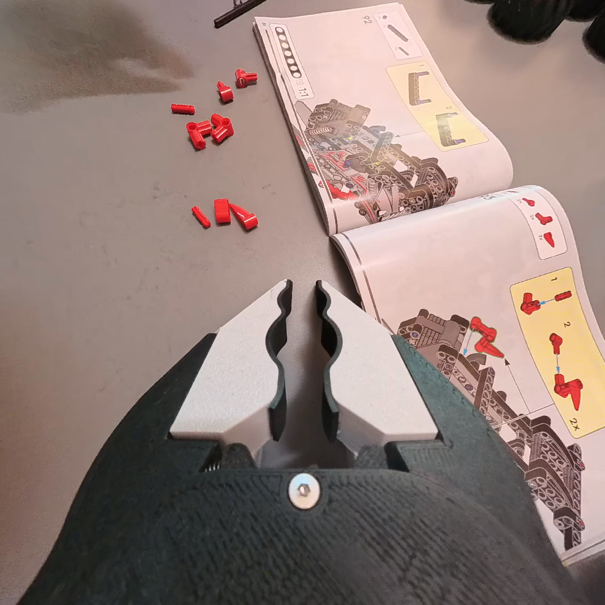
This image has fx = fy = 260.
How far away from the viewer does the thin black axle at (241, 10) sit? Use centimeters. 22.0 cm
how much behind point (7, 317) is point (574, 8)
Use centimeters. 8.1 cm
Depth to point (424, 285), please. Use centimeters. 14.5 cm
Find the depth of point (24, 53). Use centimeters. 20.2 cm
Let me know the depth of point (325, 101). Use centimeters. 19.3 cm
